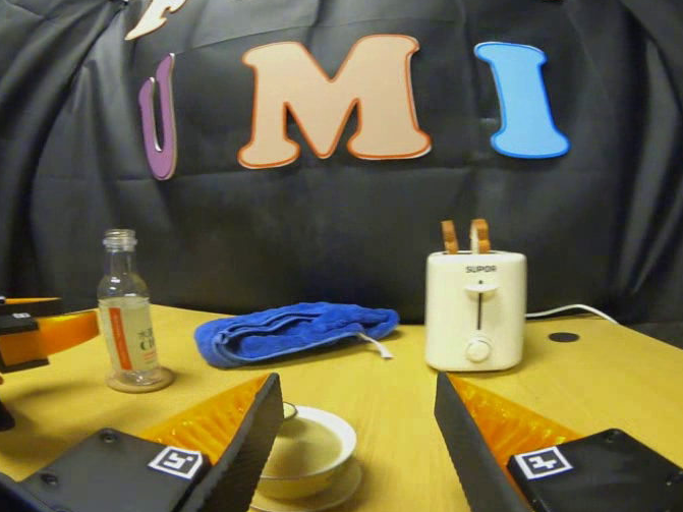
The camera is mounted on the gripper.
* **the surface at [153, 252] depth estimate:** 71 cm
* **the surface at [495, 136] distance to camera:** 57 cm
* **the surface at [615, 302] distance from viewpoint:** 53 cm
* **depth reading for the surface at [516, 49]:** 53 cm
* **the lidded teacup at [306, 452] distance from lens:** 16 cm
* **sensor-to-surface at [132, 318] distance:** 31 cm
